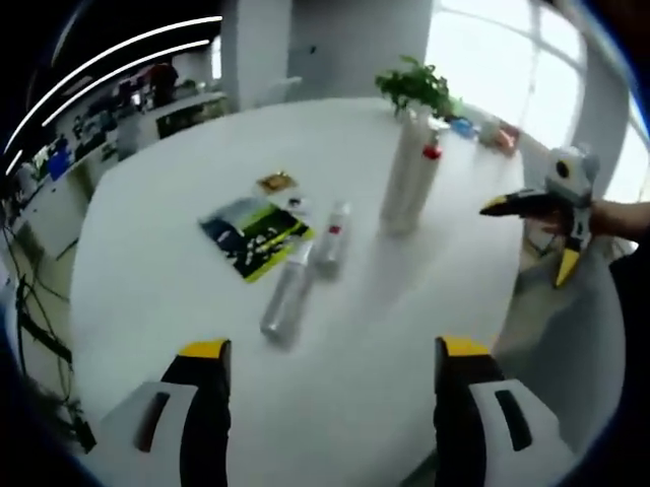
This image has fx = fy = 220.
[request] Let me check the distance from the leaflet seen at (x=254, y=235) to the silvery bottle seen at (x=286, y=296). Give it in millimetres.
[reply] 125 millimetres.
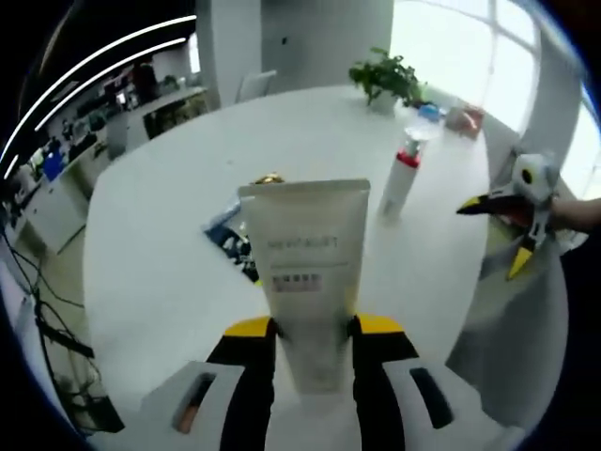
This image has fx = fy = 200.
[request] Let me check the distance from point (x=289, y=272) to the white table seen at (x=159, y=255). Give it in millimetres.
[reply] 325 millimetres.
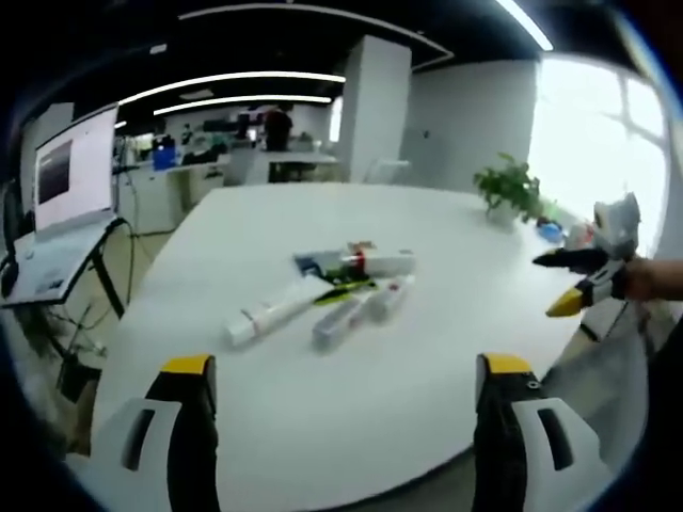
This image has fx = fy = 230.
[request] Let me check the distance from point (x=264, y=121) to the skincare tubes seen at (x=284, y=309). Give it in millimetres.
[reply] 4950 millimetres.
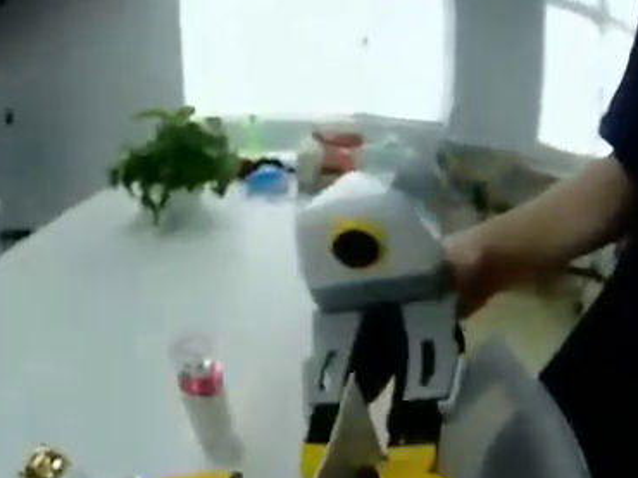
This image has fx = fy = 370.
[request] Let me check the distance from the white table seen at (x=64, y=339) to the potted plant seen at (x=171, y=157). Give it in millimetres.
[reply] 556 millimetres.
